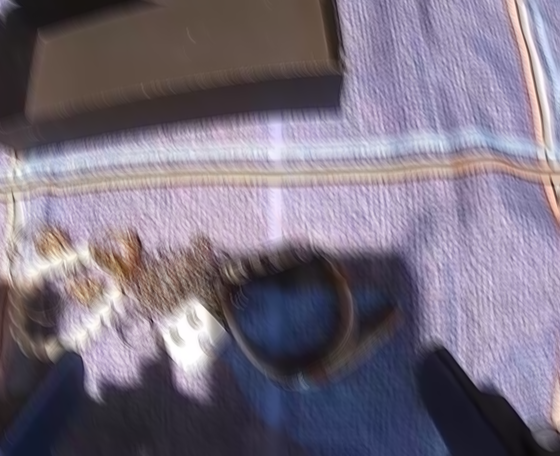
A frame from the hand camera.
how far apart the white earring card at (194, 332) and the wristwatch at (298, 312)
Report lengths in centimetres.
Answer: 5.0cm
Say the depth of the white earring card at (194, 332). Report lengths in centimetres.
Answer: 18.9cm
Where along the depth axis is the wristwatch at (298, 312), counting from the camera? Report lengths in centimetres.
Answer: 18.9cm
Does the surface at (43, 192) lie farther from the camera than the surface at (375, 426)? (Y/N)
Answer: Y
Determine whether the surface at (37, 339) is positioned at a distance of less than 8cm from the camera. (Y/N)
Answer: N
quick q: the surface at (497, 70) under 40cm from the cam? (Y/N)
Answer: Y
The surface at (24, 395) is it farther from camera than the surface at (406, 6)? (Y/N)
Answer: N
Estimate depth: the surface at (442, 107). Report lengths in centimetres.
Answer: 19.6cm
